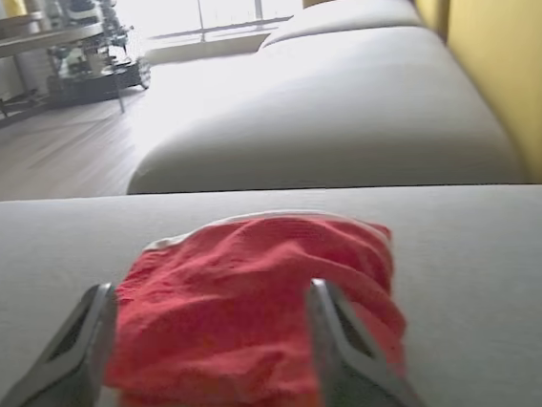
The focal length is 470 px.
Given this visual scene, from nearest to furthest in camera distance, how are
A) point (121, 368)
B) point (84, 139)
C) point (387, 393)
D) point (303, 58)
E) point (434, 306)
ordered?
point (387, 393) → point (121, 368) → point (434, 306) → point (303, 58) → point (84, 139)

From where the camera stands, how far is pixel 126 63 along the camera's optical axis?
122.45 inches

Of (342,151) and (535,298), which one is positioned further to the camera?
(342,151)

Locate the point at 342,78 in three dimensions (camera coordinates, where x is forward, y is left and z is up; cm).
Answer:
(99.4, -13.6, 24.4)

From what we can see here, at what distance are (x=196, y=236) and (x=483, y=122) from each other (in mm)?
578

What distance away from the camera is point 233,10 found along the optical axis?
4077 millimetres

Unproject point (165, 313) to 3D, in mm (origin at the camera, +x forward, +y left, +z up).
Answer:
(234, 54, -57)

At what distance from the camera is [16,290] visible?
0.362 m

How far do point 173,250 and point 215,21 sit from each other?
163.29 inches

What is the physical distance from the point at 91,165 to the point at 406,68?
1342 millimetres

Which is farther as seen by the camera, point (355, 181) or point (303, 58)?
point (303, 58)

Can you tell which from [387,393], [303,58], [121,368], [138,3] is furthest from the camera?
[138,3]

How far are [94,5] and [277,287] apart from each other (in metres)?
3.114

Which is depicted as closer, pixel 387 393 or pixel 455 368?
pixel 387 393

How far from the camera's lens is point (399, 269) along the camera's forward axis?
338 millimetres

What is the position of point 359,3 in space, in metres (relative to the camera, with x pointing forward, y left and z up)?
(2.282, -0.382, 0.887)

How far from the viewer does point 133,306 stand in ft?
0.841

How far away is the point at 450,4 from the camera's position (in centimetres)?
152.5

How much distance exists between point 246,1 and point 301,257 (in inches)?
163.49

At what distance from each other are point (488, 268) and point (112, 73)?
3.077 m

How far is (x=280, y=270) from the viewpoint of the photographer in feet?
0.783

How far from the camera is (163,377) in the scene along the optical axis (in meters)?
0.212

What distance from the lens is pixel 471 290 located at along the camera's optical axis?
31.3cm
